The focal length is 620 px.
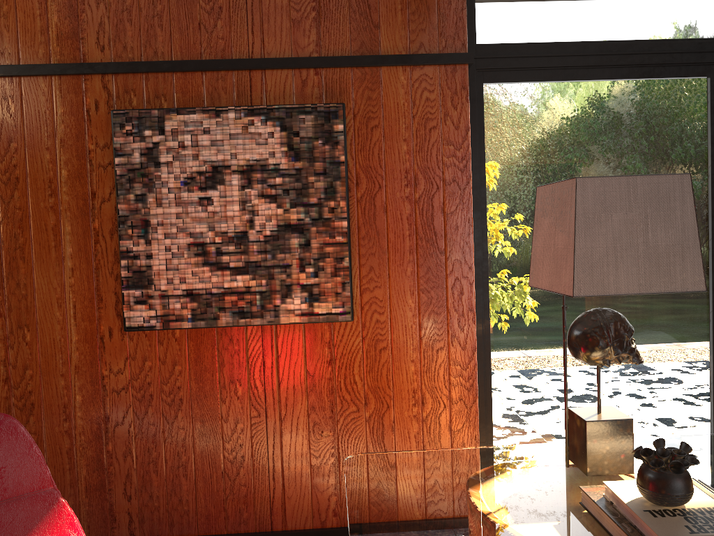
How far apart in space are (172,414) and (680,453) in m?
1.93

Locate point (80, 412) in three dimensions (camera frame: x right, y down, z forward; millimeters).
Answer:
(-1123, 585, 2513)

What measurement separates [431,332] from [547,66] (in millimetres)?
1214

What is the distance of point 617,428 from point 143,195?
72.9 inches

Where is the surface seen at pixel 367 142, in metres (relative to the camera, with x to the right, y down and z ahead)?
(0.04, -0.51, 2.51)

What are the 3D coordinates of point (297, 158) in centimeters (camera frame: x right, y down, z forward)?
(-24, -43, 244)

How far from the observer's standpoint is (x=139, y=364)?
2.51 meters

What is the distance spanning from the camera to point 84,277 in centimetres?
249

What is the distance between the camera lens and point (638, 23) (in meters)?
2.62

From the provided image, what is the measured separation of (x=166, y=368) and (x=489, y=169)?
157 cm

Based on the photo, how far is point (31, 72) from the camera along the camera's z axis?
2.42 m

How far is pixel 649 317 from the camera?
8.81ft

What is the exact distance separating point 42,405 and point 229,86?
58.8 inches

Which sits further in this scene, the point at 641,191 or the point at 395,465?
the point at 395,465

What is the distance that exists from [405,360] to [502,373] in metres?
0.45

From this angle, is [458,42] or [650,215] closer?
[650,215]

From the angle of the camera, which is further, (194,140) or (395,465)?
(194,140)

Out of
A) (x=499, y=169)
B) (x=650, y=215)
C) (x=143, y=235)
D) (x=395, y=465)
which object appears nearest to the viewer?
(x=650, y=215)

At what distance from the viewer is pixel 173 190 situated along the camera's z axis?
2435 millimetres

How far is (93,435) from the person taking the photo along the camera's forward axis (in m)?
2.52

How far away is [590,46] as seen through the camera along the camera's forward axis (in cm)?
260

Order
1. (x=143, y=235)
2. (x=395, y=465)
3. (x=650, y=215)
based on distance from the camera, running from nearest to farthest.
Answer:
(x=650, y=215), (x=395, y=465), (x=143, y=235)

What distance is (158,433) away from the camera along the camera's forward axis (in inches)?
99.7
